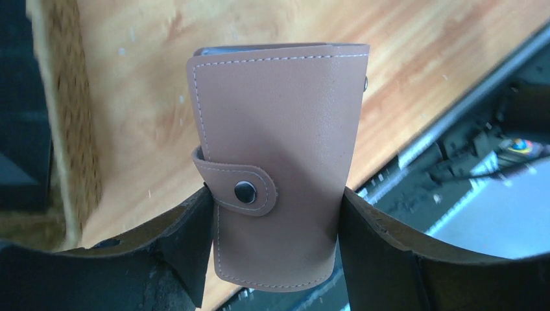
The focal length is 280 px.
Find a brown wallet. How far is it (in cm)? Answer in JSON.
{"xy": [277, 93], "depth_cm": 10.0}
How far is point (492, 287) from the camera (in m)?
0.044
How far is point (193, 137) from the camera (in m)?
0.208
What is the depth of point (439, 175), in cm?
31.9
